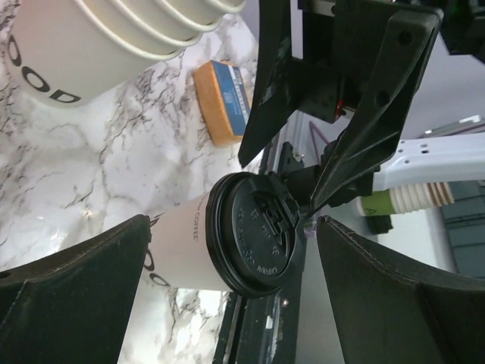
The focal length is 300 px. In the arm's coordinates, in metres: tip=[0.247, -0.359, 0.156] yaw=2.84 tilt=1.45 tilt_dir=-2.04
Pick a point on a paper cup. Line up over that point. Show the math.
Paper cup: at (159, 14)
Going straight down, the gripper lands at: (91, 263)
Gap right in the image ≈ -0.061 m (measured in the arm's xy plane; from this camera angle, the point appears right of the landing spot)
Gap up in the image ≈ 0.093 m
Image right, in the arm's axes = (cos(yaw), sin(yaw)) = (cos(2.84), sin(2.84)) = (-0.955, 0.297)
Image up, in the arm's axes = (-sin(yaw), cos(yaw)) = (-0.297, -0.955)
Move = gap right · image right + gap up · image up = -0.061 · (-0.955, 0.297) + 0.093 · (-0.297, -0.955) = (0.031, -0.107) m
Target = tip + move = (0.247, -0.359) + (0.031, -0.107) = (0.278, -0.466) m
Length of the move = √(0.031² + (-0.107)²) = 0.111 m
Already lined up (within 0.02 m)? 0.111 ≥ 0.02, so no
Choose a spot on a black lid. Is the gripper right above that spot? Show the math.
Black lid: at (253, 215)
Going straight down, the gripper lands at: (91, 263)
Gap right in the image ≈ 0.044 m
Gap up in the image ≈ 0.022 m
Image right, in the arm's axes = (cos(yaw), sin(yaw)) = (cos(2.84), sin(2.84)) = (-0.955, 0.297)
Image up, in the arm's axes = (-sin(yaw), cos(yaw)) = (-0.297, -0.955)
Move = gap right · image right + gap up · image up = 0.044 · (-0.955, 0.297) + 0.022 · (-0.297, -0.955) = (-0.049, -0.008) m
Target = tip + move = (0.247, -0.359) + (-0.049, -0.008) = (0.198, -0.367) m
Length of the move = √((-0.049)² + (-0.008)²) = 0.050 m
Lined up (within 0.02 m)? 0.050 ≥ 0.02, so no
